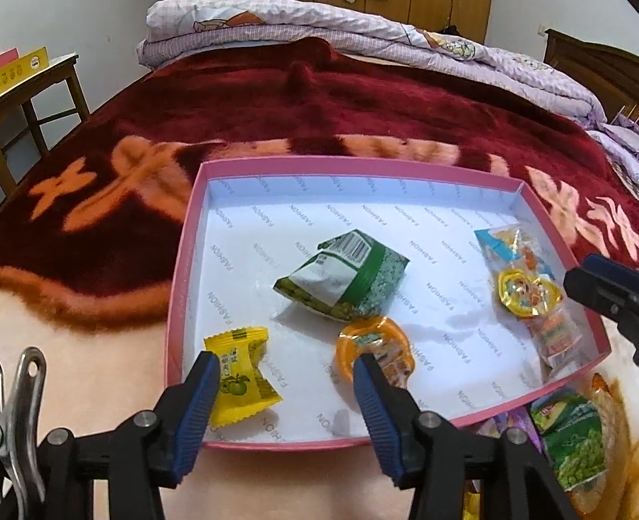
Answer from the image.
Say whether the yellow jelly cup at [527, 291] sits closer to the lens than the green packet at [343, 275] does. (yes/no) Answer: no
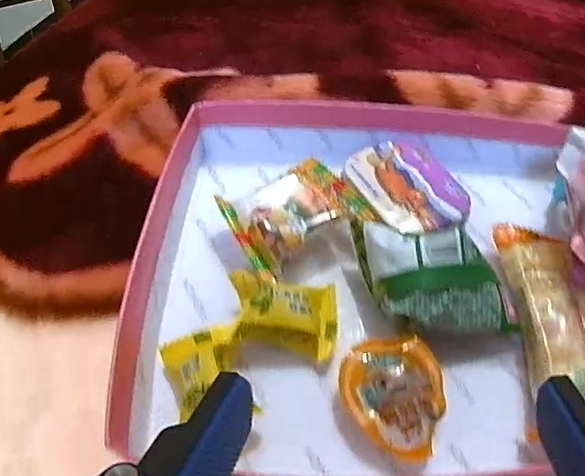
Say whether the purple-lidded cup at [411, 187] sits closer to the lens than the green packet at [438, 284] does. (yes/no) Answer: no
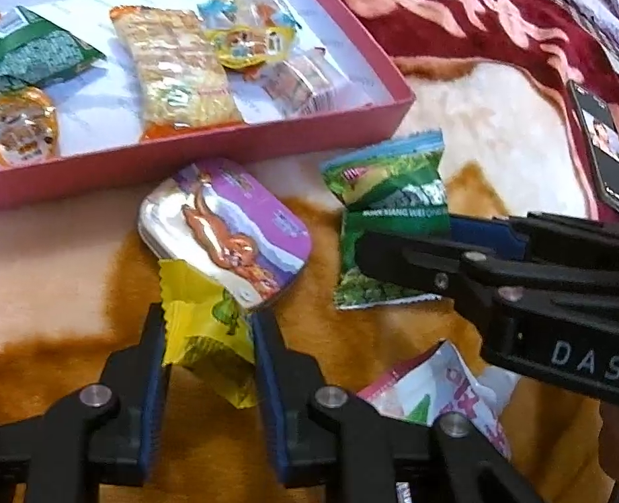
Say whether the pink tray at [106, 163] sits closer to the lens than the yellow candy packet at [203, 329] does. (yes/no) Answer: no
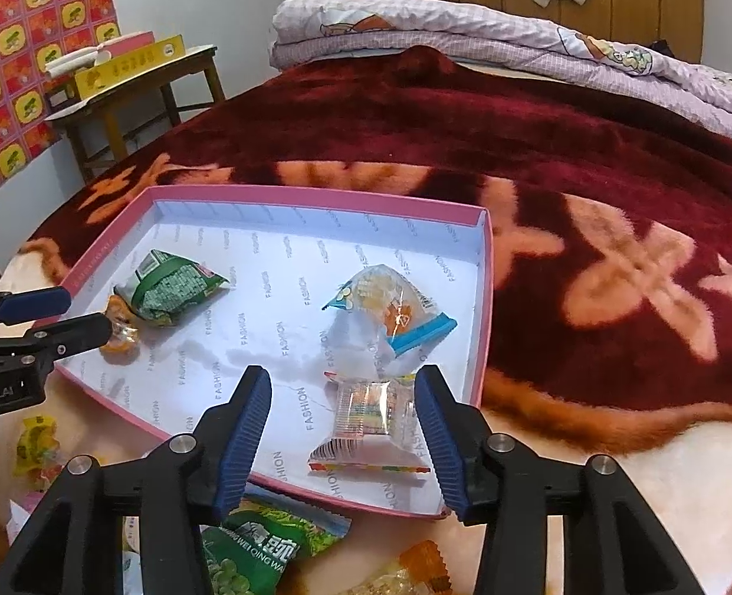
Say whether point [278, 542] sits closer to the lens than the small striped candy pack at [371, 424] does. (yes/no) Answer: yes
